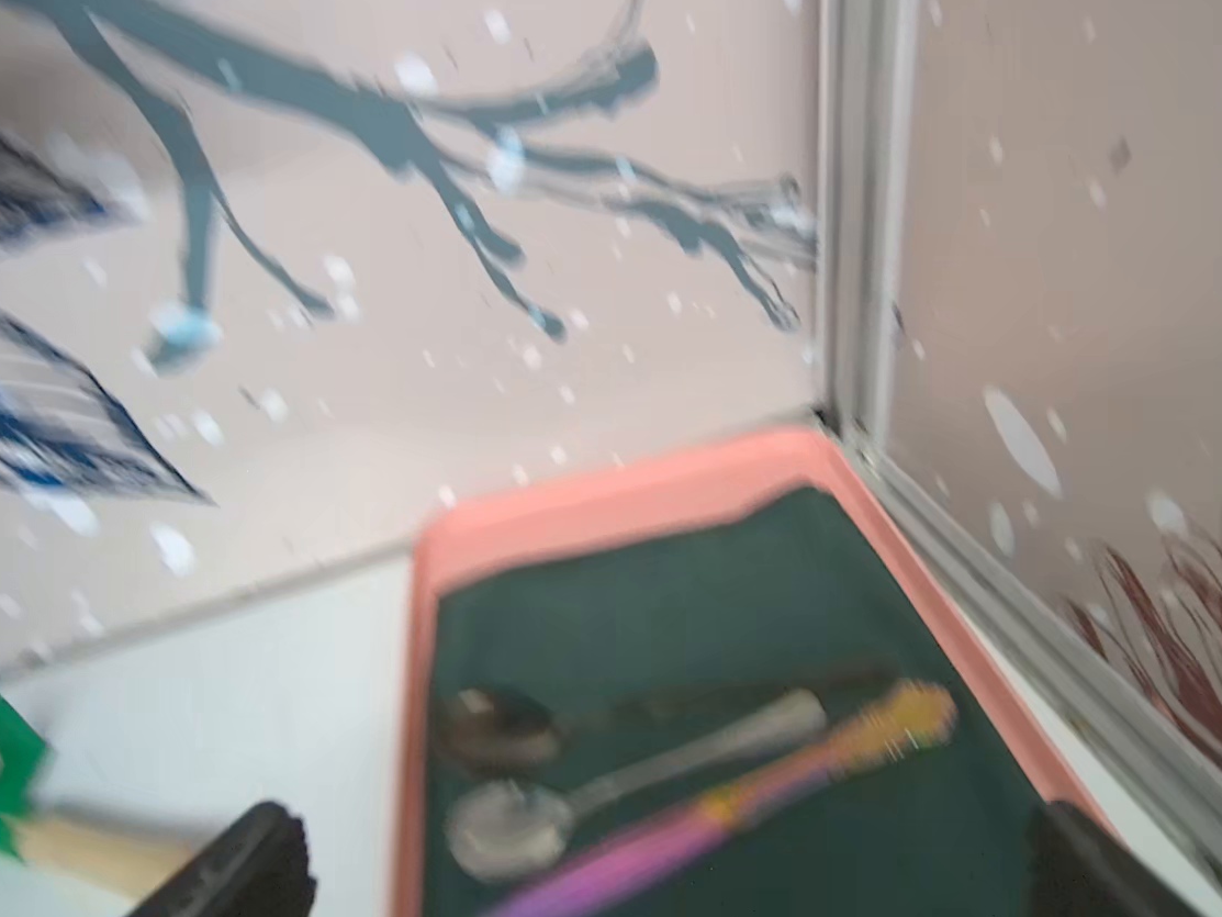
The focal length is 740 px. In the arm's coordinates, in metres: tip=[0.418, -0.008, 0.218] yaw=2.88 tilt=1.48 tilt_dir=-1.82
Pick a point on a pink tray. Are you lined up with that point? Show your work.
Pink tray: pixel (413, 675)
Spot straight below the gripper: below the image
Offset right in the image ≈ -0.132 m
Offset up in the image ≈ 0.189 m
Image right, in the arm's axes = (cos(yaw), sin(yaw)) = (cos(2.88), sin(2.88)) = (-0.966, 0.259)
Image up, in the arm's axes = (-sin(yaw), cos(yaw)) = (-0.259, -0.966)
Move = offset right * image right + offset up * image up = -0.132 * (-0.966, 0.259) + 0.189 * (-0.259, -0.966) = (0.079, -0.217) m
New position = tip + move = (0.418, -0.008) + (0.079, -0.217) = (0.497, -0.225) m
Distance to move = sqrt(0.079^2 + (-0.217)^2) = 0.231 m
Lined up (within 0.02 m)? 0.231 >= 0.02, so no
